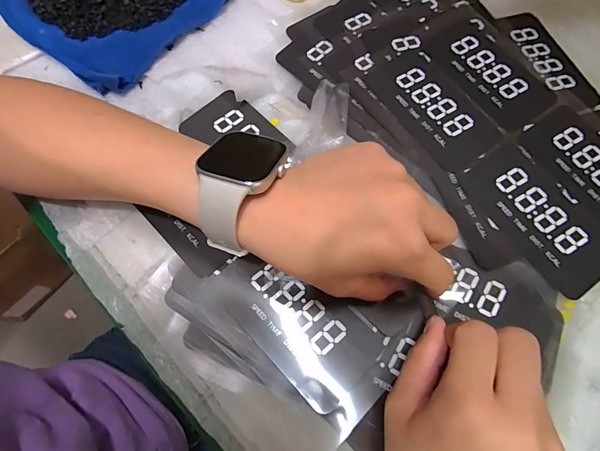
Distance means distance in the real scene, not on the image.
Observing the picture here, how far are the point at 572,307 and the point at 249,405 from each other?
8.79 inches

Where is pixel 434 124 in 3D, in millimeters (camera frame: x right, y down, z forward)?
(107, -80, 272)

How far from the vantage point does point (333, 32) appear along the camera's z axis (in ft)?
0.993

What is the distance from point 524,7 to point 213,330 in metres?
0.389

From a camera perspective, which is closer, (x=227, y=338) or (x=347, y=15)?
(x=227, y=338)

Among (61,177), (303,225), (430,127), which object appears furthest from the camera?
(430,127)

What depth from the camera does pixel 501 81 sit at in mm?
285

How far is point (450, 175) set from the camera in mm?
258

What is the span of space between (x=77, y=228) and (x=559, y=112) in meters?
0.383

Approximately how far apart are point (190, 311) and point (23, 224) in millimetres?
804

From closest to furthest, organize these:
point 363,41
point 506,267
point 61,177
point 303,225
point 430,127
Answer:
point 303,225, point 61,177, point 506,267, point 430,127, point 363,41

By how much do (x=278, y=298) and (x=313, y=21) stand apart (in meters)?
0.248

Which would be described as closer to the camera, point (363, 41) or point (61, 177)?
point (61, 177)

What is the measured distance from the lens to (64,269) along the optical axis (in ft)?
3.206

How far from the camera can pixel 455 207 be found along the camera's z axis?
252 mm

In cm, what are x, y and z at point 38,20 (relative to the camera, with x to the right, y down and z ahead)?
(-23.1, -18.1, 30.1)

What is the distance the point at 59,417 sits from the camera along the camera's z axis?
267mm

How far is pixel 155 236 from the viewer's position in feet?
0.816

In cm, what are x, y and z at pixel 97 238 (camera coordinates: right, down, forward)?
(-14.9, 1.0, 25.1)

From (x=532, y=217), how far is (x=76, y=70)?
383 millimetres

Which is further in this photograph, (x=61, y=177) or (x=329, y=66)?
(x=329, y=66)

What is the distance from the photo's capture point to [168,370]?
0.741 feet

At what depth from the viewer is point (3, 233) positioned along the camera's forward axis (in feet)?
2.453
